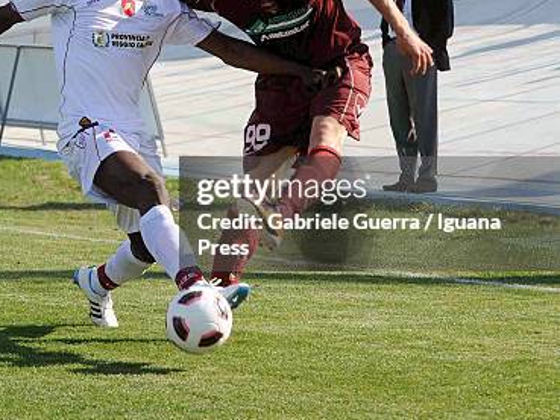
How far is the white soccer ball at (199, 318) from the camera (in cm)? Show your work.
Endpoints: (198, 285), (198, 353)
True size ≈ 27.2 cm
Apparent size = 353 − 285 = 68 px
Focal length ≈ 1680 px
Depth = focal length × true size ÷ apparent size = 1680 × 27.2 ÷ 68 = 672.0 cm
